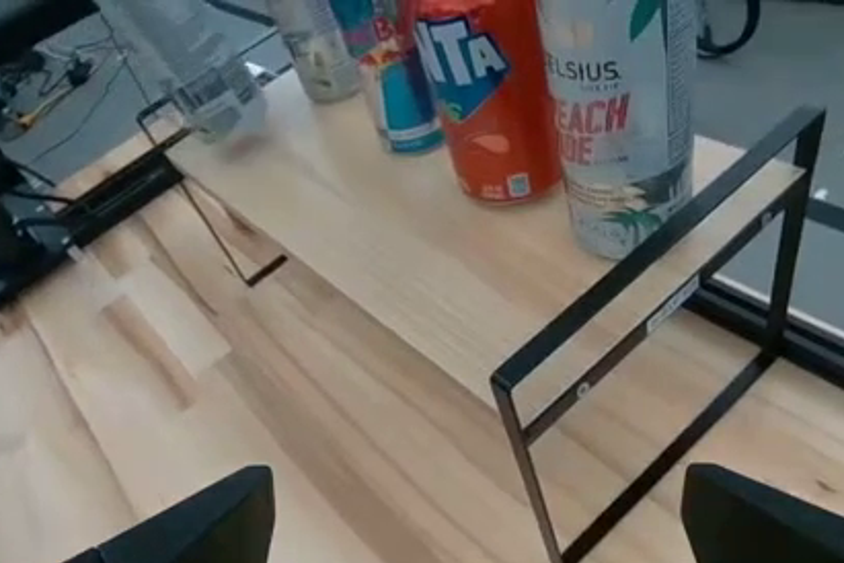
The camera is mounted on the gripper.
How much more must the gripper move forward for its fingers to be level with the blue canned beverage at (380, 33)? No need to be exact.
12 inches.
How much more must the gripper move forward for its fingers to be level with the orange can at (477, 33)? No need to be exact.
9 inches.
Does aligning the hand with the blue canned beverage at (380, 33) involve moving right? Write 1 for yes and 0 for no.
0
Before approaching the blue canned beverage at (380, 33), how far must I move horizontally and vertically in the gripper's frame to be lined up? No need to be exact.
Left by 1 inch, then up by 4 inches.
